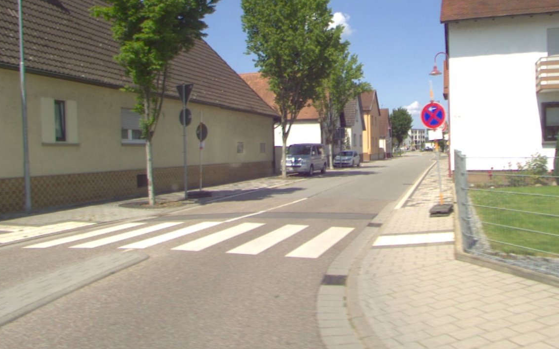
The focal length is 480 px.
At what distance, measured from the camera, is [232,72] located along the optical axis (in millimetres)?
29978

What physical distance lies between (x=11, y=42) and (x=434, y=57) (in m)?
17.8

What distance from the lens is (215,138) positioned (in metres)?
24.3

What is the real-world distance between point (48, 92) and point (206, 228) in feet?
25.1

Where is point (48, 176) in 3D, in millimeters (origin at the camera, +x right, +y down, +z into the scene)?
(-6653, 53, 14697)

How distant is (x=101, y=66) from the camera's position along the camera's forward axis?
17.2m

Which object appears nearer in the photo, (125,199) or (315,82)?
(125,199)

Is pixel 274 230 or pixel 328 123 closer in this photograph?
pixel 274 230

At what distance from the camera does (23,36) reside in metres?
13.2

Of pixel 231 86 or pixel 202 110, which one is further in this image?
pixel 231 86

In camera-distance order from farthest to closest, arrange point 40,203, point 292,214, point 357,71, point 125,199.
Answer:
1. point 357,71
2. point 125,199
3. point 40,203
4. point 292,214

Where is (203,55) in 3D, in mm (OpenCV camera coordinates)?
(-4230, -6480, 27554)

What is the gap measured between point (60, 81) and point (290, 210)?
26.5 feet

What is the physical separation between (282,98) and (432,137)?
1881 inches

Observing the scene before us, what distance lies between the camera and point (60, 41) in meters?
16.1

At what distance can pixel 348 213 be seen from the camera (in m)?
12.3

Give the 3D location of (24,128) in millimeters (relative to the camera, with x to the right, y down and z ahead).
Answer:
(-6943, -1231, 13897)

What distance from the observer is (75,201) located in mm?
15644

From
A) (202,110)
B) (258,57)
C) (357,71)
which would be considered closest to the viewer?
(202,110)

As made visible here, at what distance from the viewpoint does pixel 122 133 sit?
18.1m

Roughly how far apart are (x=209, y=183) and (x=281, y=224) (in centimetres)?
1336

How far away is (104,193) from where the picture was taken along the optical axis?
16844mm

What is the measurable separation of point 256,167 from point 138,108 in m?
14.2
